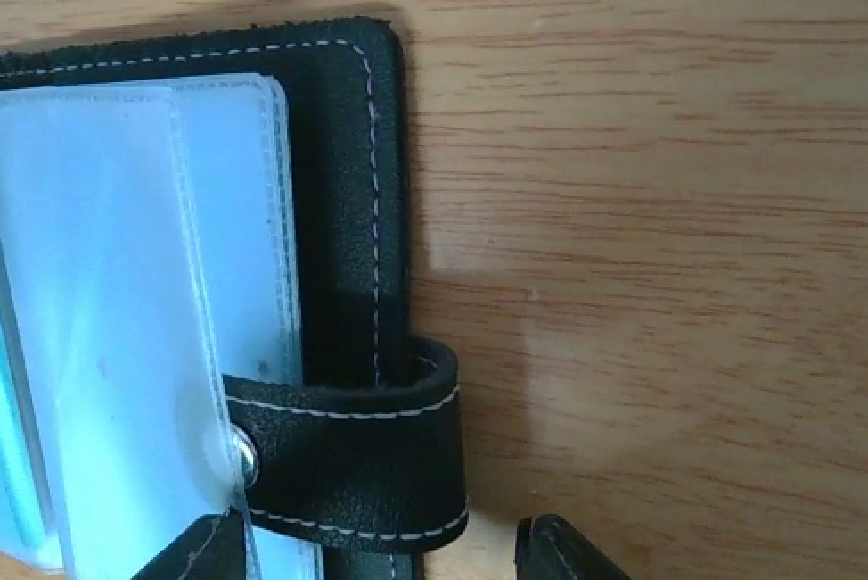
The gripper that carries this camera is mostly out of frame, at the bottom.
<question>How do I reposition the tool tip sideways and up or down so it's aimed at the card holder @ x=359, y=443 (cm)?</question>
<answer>In the plane normal to the approach direction, the tool must move to align with the card holder @ x=359, y=443 by 0.3 centimeters to the left and 2.1 centimeters up.</answer>
